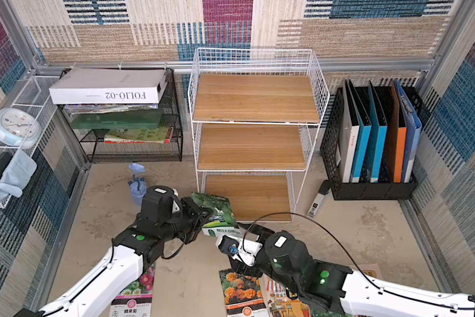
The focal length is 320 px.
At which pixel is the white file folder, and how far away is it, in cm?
(350, 128), 88.2 cm
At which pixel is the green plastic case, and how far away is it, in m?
(152, 120), 1.015 m
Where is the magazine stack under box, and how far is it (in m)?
(70, 110), 0.797 m
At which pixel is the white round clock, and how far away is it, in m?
(16, 128), 0.763 m
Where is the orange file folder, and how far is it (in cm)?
(399, 162), 98.9 cm
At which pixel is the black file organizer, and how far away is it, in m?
(369, 134), 0.899 m
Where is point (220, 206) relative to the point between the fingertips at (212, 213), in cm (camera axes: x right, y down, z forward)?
1.9, -1.6, 2.6
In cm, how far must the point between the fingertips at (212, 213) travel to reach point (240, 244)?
21.9
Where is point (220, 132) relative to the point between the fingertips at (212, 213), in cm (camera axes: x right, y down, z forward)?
1.8, -23.5, 14.2
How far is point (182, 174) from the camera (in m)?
1.17
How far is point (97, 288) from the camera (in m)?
0.49
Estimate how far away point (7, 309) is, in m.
0.83
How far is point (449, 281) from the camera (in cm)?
95.5
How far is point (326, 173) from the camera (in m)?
1.18
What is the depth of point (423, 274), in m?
0.94
